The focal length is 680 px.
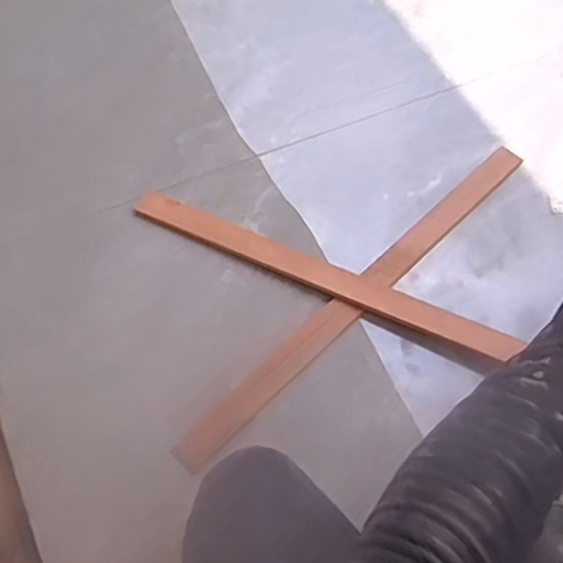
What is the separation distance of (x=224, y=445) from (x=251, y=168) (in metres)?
0.431

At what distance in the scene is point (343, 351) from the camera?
34.99 inches

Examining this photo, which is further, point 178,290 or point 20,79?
point 20,79

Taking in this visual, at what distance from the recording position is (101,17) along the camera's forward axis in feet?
3.923

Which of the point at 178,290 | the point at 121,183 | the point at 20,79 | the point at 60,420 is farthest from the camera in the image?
the point at 20,79

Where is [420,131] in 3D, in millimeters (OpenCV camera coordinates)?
(227, -244, 1107)

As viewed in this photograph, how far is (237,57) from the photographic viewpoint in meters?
1.208

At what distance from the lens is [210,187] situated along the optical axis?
1.029 meters

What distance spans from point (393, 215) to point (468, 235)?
117 millimetres

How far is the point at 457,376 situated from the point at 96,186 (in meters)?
0.590

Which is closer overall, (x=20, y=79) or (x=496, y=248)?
(x=496, y=248)

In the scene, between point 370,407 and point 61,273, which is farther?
point 61,273

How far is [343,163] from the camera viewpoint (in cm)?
107.3

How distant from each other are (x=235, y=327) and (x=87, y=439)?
0.234 metres

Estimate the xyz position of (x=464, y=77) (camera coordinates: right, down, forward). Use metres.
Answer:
(0.328, -0.364, 1.213)

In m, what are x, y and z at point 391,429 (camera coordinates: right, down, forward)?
(0.138, 0.186, 0.839)

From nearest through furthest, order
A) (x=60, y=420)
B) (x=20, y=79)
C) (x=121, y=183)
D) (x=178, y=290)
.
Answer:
1. (x=60, y=420)
2. (x=178, y=290)
3. (x=121, y=183)
4. (x=20, y=79)

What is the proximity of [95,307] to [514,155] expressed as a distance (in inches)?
26.99

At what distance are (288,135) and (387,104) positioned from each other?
0.176 meters

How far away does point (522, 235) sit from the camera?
3.278 ft

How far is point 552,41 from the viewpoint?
125.9 cm

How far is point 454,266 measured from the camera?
0.973 meters

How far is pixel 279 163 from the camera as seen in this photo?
1.072 metres
